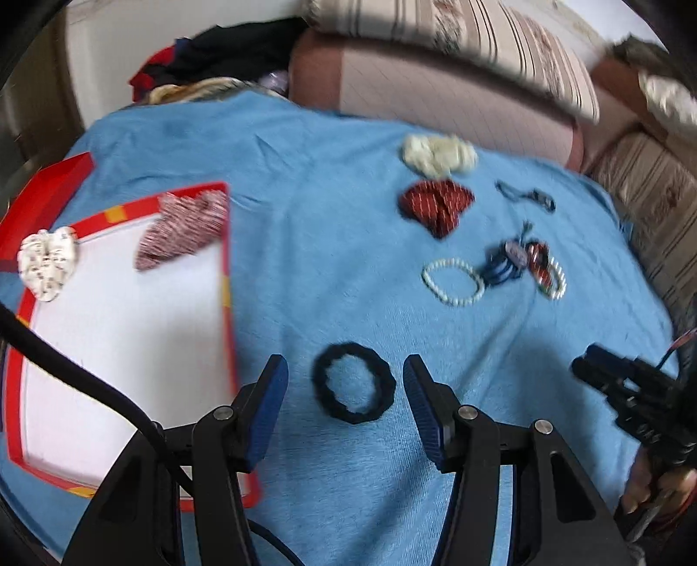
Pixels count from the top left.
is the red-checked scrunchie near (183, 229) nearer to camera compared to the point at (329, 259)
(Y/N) Y
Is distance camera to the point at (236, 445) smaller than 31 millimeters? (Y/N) N
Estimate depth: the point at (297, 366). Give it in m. 0.178 meters
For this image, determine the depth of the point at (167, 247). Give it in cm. 17.9 centimeters
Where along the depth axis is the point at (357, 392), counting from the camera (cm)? 17.3 centimeters
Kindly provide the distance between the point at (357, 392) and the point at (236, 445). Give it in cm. 11.8 centimeters
